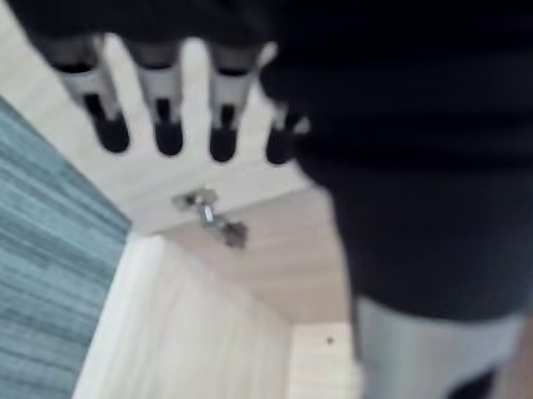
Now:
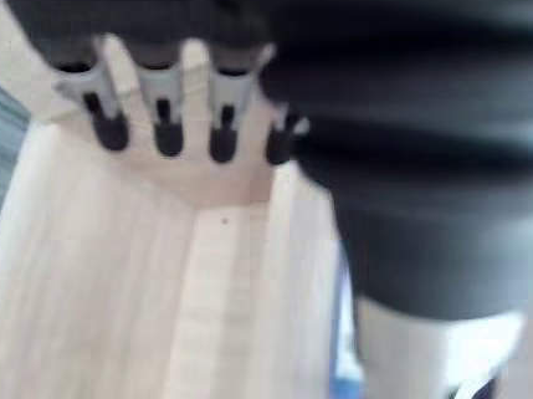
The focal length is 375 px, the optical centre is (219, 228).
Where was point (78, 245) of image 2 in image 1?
[178, 377]
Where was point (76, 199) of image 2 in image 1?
[176, 320]
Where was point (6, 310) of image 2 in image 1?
out of view
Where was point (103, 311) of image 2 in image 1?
out of view
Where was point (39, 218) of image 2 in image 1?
[138, 346]
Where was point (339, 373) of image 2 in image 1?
out of view
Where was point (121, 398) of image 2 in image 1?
out of view
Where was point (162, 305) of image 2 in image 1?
out of view
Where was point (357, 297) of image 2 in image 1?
on the gripper
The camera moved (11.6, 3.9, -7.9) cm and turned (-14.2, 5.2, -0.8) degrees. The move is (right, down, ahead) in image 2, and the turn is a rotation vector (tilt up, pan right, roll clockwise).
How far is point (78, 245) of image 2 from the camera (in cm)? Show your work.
Same point in image 1: (178, 377)
Lens distortion: small
Without the rotation = (178, 377) rotated by (14.2, -5.2, 0.8) degrees = (145, 278)
Parallax in x = 145 - 78 = 67 px
Pixels from centre = 145 - 219 = -74 px
Depth = (focal length · move right - pixels from centre · move ahead) / parallax = (375 · 11.6 - (-74) · (-7.9)) / 67 = (4350 - 584.6) / 67 = 3765.4 / 67 = 56.2 cm
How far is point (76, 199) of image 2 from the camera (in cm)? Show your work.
Same point in image 1: (176, 320)
Lens distortion: small
Without the rotation = (176, 320) rotated by (14.2, -5.2, 0.8) degrees = (142, 225)
Parallax in x = 142 - 76 = 66 px
Pixels from centre = 142 - 219 = -77 px
Depth = (focal length · move right - pixels from centre · move ahead) / parallax = (375 · 11.6 - (-77) · (-7.9)) / 66 = (4350 - 608.3) / 66 = 3741.7 / 66 = 56.7 cm
